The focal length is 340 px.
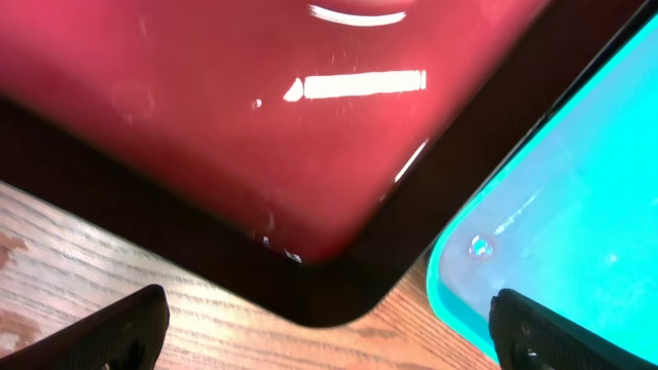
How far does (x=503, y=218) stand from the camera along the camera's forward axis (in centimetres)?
18.4

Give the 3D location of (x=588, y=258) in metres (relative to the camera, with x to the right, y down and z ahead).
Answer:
(0.163, 0.046, 0.209)

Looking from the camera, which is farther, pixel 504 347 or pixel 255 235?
pixel 255 235

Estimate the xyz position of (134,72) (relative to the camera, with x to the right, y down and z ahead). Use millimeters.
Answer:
(-71, -41, 120)

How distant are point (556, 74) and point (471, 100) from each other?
0.035 metres

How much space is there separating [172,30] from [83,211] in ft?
0.224

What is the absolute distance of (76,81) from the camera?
11.7 cm

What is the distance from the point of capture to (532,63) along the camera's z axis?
137mm

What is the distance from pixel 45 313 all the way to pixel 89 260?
0.115ft

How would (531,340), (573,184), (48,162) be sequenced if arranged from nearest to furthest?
(531,340), (48,162), (573,184)

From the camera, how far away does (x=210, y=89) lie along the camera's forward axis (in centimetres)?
12.8

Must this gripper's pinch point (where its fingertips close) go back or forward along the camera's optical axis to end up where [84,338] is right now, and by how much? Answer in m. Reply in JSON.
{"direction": "back", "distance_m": 0.031}

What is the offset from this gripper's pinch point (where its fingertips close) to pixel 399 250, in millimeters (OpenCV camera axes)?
(30, -7, 45)

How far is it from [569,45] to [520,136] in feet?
0.137

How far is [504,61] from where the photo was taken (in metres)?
0.149

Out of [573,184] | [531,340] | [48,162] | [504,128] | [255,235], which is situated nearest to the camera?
[531,340]

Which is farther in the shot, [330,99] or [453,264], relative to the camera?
[453,264]

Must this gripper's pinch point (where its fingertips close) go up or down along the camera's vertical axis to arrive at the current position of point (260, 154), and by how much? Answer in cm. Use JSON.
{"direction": "up", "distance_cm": 4.7}

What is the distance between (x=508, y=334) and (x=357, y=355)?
0.448ft

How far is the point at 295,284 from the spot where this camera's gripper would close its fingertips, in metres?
0.056

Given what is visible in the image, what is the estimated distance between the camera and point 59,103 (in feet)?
0.386

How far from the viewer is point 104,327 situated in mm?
69

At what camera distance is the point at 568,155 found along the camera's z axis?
17.8cm

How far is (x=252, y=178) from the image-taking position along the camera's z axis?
14.4 cm

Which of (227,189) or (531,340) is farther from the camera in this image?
(227,189)

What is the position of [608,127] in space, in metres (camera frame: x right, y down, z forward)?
(0.148, -0.031, 0.176)

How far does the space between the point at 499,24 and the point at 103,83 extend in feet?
0.527
